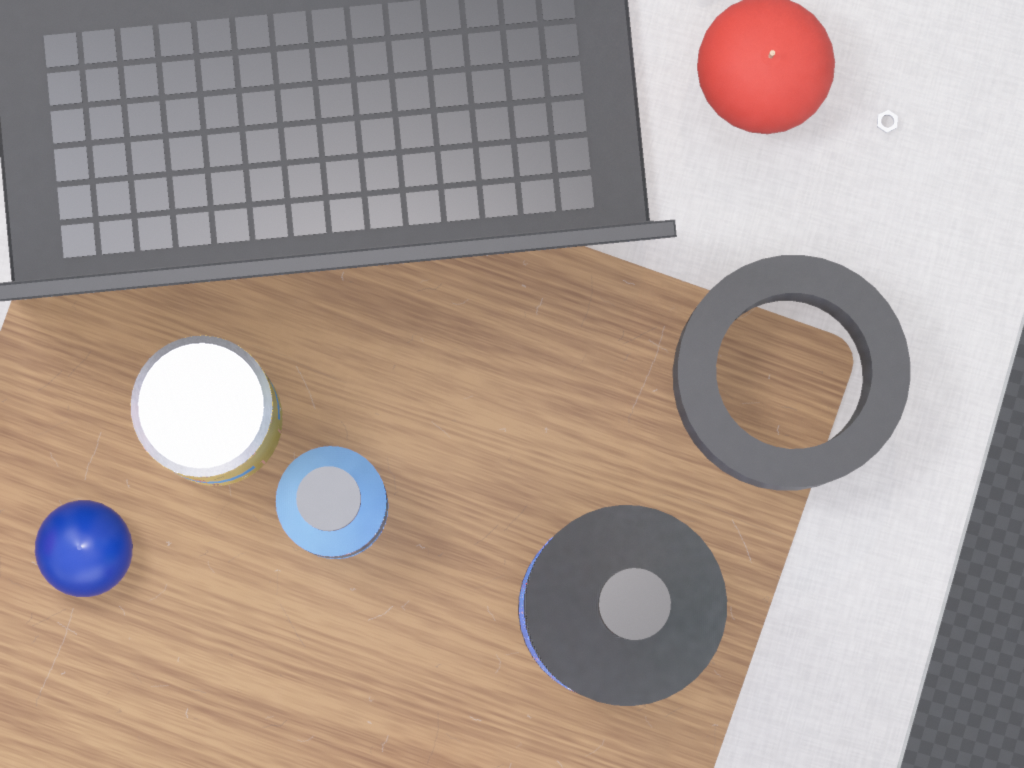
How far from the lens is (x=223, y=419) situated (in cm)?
187.6

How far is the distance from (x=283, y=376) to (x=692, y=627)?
34.5 centimetres

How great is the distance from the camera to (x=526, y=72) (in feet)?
6.554

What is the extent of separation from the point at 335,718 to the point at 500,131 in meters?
0.301

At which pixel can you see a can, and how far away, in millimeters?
[206,411], 1876 millimeters

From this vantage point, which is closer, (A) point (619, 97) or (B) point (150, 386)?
(B) point (150, 386)

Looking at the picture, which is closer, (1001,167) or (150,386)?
(150,386)

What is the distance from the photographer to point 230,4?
199.9cm

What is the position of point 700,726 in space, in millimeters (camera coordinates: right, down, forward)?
(93, 169, 1992)

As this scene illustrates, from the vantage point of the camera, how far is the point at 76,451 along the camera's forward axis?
6.548 ft

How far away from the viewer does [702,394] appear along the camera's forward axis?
1.954 metres

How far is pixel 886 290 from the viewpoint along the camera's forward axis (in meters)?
2.009

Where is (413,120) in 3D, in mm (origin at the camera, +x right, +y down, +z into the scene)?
(-49, -130, 1995)

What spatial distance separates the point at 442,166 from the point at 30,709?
0.336m

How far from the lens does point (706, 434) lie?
1.953 meters

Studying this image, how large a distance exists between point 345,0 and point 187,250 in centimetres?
14.7

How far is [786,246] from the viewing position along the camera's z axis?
2.009 meters
